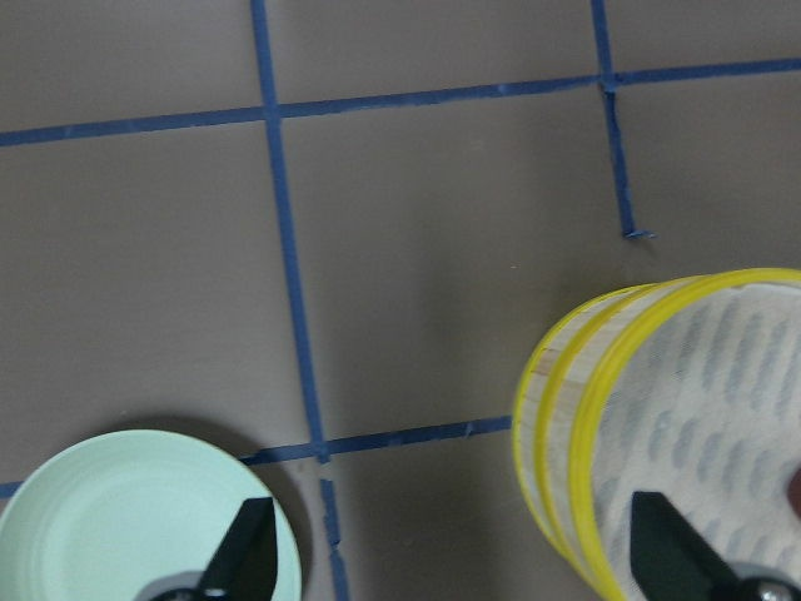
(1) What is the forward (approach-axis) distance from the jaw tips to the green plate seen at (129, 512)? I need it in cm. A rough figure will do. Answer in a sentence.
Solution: The forward distance from the fingertips along the approach axis to the green plate seen at (129, 512) is 24cm.
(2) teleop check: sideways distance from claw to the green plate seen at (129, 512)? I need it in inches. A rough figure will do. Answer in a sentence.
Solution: The side-to-side move that centers the gripper on the green plate seen at (129, 512) is 8in to the left.
